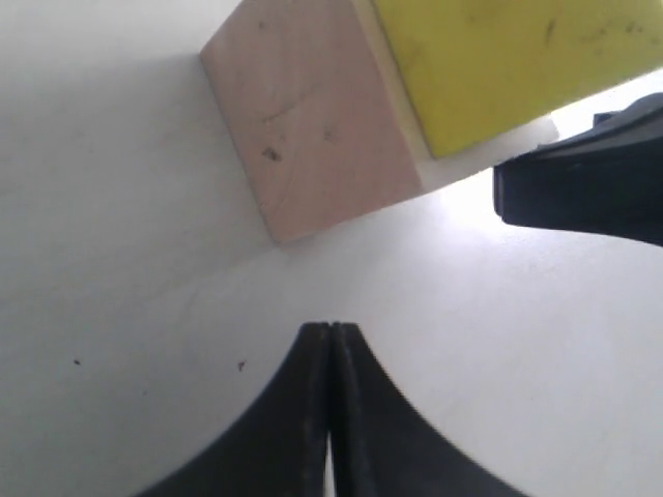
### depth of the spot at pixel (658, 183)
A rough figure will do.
15 cm

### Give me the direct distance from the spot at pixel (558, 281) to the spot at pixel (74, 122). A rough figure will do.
28 cm

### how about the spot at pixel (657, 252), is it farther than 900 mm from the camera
no

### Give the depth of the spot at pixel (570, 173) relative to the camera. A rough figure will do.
16 cm

